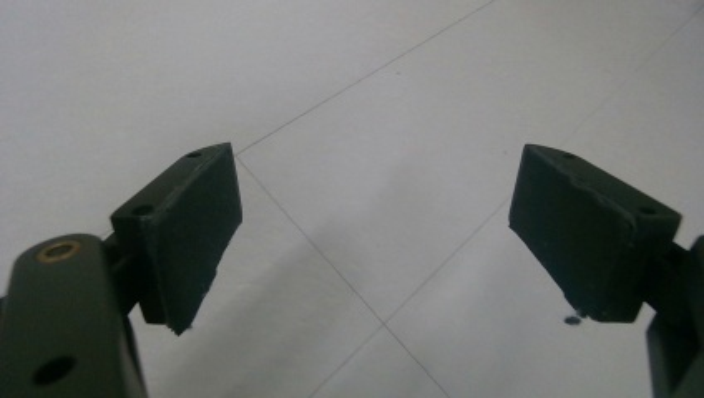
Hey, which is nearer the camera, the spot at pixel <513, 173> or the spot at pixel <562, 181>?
the spot at pixel <562, 181>
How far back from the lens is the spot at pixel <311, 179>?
15.5 cm
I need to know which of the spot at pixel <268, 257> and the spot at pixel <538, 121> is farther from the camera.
the spot at pixel <538, 121>
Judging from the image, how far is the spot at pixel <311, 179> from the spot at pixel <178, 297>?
8.9 cm
